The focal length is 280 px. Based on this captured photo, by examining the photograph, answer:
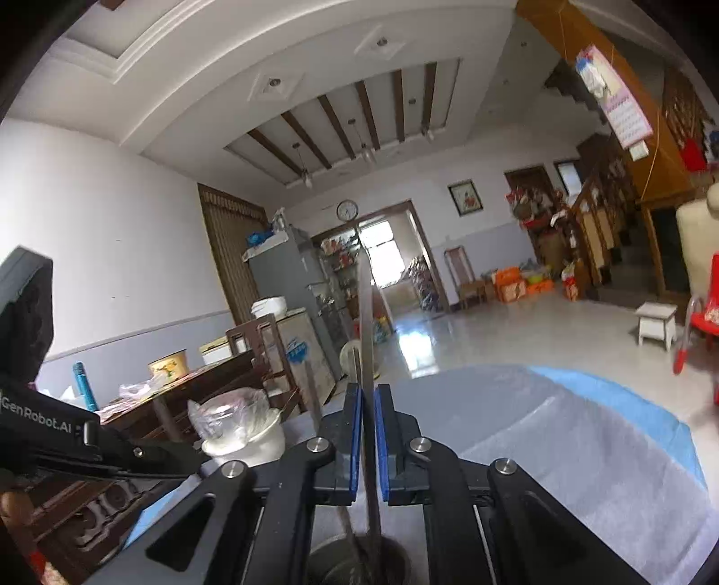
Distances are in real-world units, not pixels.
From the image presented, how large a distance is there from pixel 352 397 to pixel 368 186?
4712mm

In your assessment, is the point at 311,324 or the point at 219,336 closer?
the point at 219,336

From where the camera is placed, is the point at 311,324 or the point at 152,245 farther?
the point at 311,324

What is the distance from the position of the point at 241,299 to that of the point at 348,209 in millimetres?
2598

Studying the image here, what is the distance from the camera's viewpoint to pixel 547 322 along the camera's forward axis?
7.258 ft

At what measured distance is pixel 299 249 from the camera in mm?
2878

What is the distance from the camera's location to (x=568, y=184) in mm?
3658

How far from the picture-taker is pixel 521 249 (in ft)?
13.156

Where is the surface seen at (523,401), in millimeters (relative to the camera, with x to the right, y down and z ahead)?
(257, 135, 379)

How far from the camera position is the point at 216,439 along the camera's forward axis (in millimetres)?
408

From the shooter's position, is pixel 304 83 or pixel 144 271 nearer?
pixel 144 271

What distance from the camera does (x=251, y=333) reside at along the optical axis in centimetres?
160.1

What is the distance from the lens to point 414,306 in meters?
4.881

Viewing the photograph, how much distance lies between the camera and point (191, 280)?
197.0 centimetres

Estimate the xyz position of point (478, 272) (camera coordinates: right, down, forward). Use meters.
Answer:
(1.851, -0.732, 4.179)

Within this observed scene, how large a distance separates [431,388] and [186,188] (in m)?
2.831

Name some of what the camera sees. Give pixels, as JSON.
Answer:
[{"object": "holder", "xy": [342, 558]}, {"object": "single chopstick", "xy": [366, 315]}]

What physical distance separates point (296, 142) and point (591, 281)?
361.8 cm
